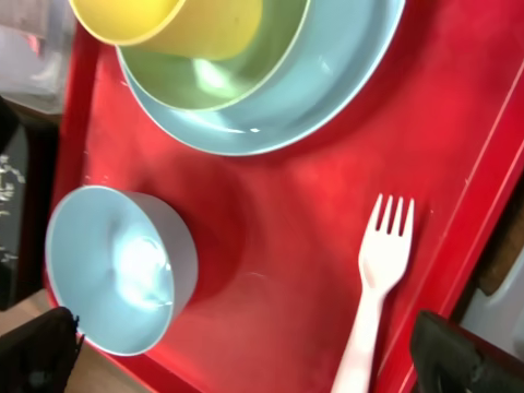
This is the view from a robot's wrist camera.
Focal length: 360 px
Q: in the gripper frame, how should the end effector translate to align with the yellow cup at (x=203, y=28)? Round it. left 1 in; up 3 in
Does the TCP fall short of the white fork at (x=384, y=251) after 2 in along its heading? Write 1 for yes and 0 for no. 1
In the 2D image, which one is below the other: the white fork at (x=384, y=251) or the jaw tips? the jaw tips
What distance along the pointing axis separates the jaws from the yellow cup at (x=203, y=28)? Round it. 4 in
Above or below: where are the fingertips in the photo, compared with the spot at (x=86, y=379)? above
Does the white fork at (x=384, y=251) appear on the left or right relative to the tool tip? right
